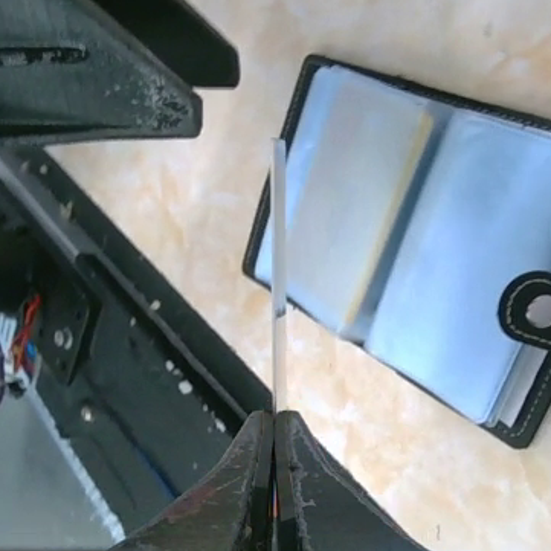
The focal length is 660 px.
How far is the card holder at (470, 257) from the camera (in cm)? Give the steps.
Actual size ≈ 10.1 cm
Edges: (412, 382), (492, 106)
Apparent size = √((492 − 412)² + (382 − 106)²) = 287 px
Depth = focal length × actual size / apparent size = 660 × 10.1 / 287 = 23.2 cm
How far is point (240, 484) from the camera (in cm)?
9.8
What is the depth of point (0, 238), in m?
0.46
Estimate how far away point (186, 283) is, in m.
0.36
